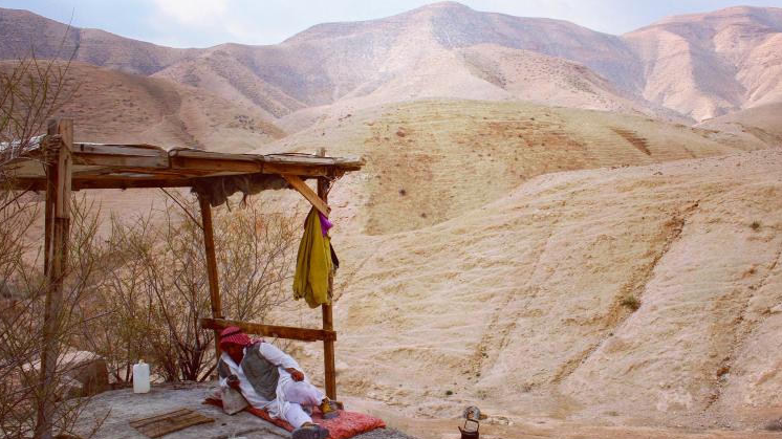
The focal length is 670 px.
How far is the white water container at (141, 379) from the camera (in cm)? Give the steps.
Opposite edges: (140, 360), (142, 393)
Actual size ≈ 36.7 cm
Size in the image = √((142 - 140)² + (393 - 360)²) = 33 px
Depth = focal length × actual size / size in the image = 670 × 36.7 / 33 = 745.1 cm
